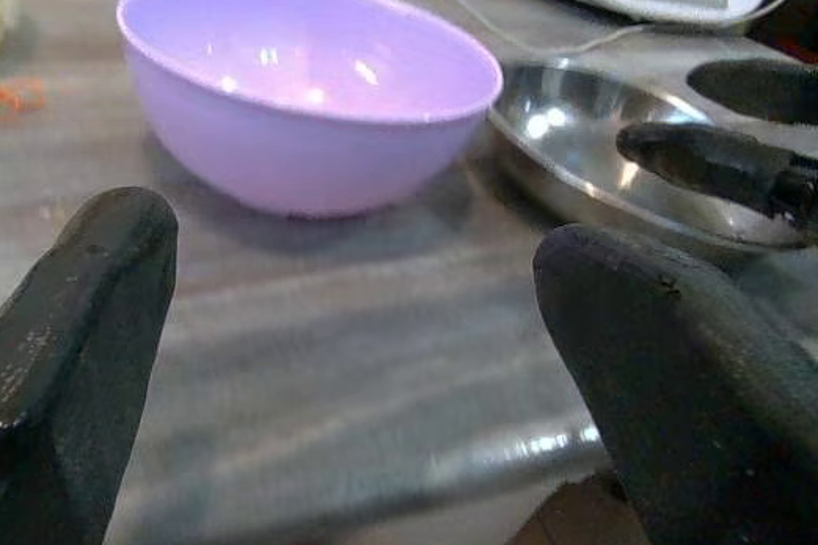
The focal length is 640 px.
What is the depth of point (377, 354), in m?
0.194
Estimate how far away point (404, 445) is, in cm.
17.0
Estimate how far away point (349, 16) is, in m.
0.298
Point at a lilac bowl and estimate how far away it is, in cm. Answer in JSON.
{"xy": [308, 87], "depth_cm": 29.8}
